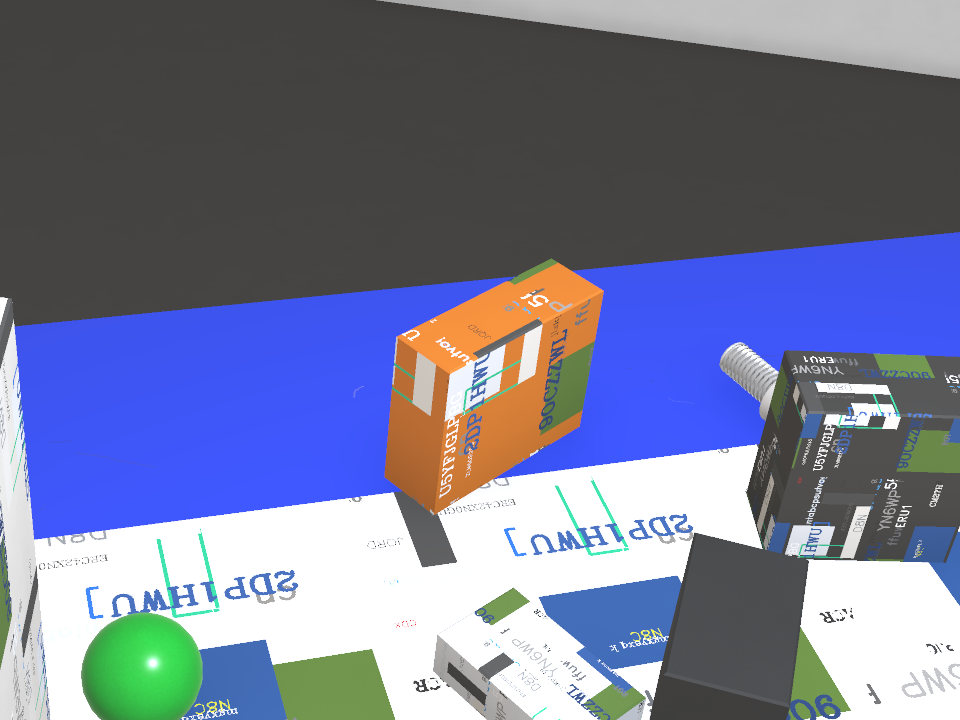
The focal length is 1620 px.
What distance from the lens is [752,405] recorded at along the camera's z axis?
2.378 ft

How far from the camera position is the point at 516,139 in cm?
259.6

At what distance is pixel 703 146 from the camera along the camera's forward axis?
103.89 inches

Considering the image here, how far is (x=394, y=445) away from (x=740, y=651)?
18.9 cm

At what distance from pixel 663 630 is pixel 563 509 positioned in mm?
72

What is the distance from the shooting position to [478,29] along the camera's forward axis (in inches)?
113.96

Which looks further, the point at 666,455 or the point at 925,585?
the point at 666,455

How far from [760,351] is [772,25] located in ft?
7.417

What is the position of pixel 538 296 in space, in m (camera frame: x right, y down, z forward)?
(0.023, -0.025, 0.646)

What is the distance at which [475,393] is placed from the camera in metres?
0.622

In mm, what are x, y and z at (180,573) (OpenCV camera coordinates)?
(-112, 80, 607)

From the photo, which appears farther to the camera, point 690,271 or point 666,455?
point 690,271

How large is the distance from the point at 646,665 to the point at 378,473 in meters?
0.140

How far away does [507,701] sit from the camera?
55.1 centimetres

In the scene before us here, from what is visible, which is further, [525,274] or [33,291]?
[33,291]

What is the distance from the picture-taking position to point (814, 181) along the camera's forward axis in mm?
2585

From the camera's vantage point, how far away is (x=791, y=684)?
1.639ft
